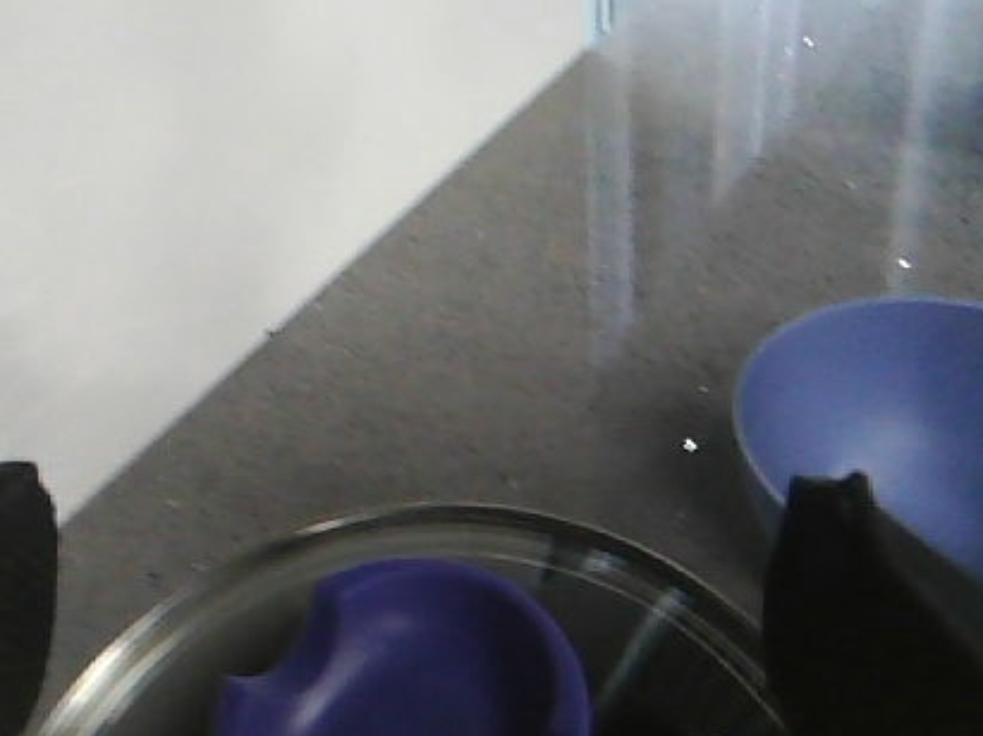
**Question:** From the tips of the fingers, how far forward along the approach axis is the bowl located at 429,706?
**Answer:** Approx. 6.3 centimetres

